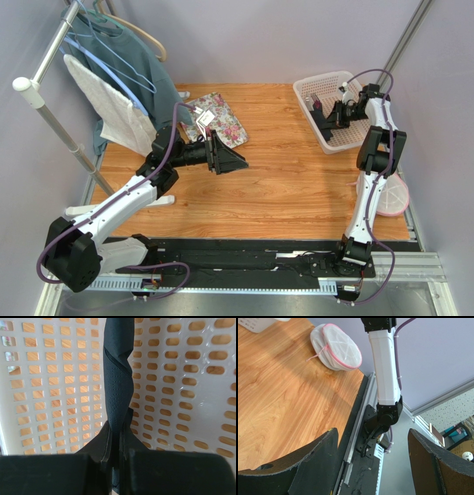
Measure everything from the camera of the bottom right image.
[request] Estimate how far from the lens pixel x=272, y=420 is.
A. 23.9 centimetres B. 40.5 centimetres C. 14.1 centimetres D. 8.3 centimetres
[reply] B
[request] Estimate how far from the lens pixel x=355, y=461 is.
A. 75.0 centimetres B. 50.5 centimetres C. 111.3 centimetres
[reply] B
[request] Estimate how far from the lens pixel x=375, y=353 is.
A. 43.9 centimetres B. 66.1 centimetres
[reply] A
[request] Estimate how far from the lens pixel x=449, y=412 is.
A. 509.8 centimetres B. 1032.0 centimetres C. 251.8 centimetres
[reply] C
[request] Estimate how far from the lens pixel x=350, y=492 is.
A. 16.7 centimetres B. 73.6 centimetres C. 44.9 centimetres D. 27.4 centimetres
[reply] C
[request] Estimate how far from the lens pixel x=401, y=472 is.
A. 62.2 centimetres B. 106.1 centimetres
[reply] A
